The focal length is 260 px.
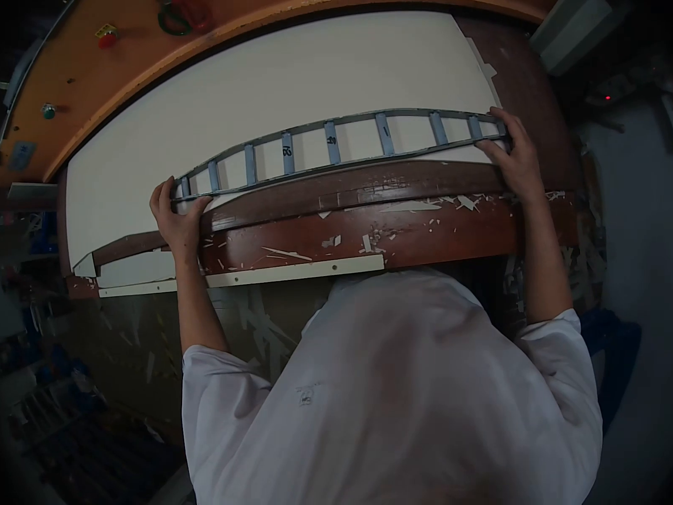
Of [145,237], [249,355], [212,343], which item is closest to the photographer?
[212,343]

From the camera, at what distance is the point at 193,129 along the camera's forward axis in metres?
0.86

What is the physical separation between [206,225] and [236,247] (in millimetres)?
73

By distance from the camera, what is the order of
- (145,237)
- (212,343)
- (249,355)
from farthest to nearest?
(249,355), (145,237), (212,343)

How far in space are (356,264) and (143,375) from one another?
2828 mm

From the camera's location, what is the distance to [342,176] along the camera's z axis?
14.96 inches

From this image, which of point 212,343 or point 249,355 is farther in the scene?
point 249,355

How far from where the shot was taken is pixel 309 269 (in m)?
0.41

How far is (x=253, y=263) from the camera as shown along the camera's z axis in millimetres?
446

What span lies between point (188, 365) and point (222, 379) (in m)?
0.05

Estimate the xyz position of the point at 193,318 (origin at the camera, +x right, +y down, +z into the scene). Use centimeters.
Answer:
(-23.1, 10.4, 36.1)

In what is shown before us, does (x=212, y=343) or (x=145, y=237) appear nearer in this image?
(x=212, y=343)

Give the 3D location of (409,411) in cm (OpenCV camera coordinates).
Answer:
(5.7, 12.1, 16.6)

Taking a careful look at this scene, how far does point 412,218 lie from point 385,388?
0.897ft

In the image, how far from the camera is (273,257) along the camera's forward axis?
438 millimetres

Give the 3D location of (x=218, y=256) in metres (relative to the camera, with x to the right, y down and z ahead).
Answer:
(-0.224, 0.005, 0.454)

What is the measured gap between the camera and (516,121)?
0.28 metres

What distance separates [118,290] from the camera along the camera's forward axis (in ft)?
1.66

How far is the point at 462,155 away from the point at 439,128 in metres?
0.05

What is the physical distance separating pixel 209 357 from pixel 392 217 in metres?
0.35

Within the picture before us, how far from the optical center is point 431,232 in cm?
39.1

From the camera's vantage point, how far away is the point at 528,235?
0.31 meters
